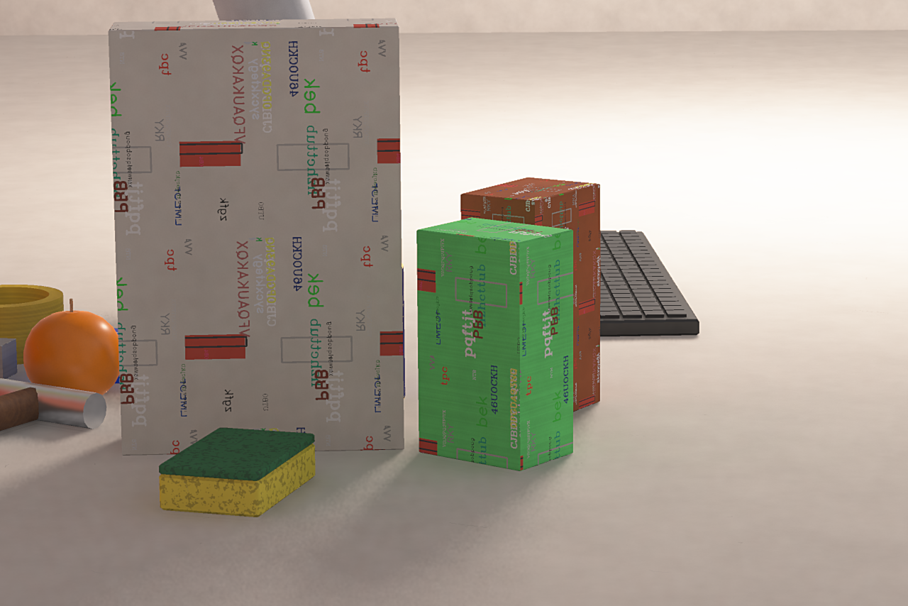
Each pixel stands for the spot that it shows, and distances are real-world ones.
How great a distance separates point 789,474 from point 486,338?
0.748 feet

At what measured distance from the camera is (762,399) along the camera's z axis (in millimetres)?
2158

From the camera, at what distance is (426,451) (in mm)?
2004

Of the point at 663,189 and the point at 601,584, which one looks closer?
the point at 601,584

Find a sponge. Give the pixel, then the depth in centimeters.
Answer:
(237, 472), 184.2 centimeters

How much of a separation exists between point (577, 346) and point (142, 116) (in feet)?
1.252

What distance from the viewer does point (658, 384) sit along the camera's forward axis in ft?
7.260

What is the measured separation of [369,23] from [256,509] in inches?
14.24

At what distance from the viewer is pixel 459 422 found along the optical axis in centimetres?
198.1

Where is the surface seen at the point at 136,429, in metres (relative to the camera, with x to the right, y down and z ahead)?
(-0.225, 0.090, 2.004)

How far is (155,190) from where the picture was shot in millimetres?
1971

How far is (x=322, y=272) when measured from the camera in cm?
198.9

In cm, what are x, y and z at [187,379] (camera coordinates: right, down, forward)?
(-18.8, 5.4, 199.9)

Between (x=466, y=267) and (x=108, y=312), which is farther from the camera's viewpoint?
(x=108, y=312)

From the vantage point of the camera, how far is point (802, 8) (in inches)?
189.30

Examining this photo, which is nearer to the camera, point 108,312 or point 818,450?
point 818,450

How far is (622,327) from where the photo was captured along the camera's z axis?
7.826 ft

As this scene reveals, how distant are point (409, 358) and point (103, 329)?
0.282m
